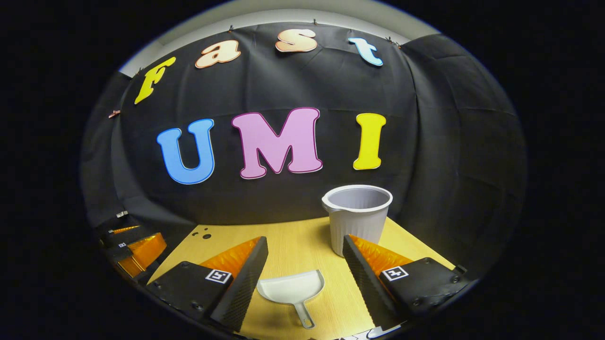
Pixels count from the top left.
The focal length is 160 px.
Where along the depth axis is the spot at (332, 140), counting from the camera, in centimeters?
62.2 cm
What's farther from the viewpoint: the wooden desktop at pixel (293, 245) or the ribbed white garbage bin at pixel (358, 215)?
the wooden desktop
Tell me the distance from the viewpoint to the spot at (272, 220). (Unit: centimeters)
72.1 cm
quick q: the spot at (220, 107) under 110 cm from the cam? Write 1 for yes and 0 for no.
1
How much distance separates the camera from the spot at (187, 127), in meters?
0.487 m
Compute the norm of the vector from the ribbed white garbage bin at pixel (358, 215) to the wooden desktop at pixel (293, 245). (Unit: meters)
0.333 m
